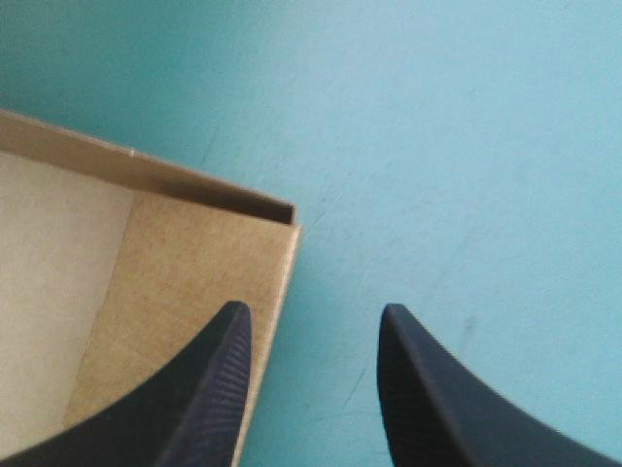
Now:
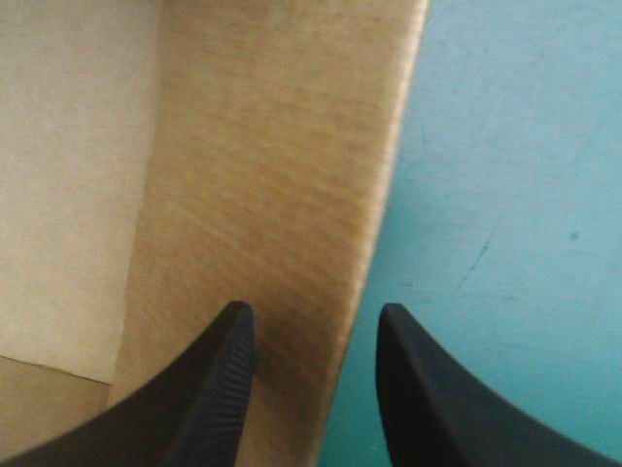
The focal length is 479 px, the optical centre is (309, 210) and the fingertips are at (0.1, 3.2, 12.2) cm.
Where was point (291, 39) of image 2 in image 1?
[222, 243]
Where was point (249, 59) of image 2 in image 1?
[194, 251]
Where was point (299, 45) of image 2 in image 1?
[227, 247]
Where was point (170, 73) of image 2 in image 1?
[134, 250]
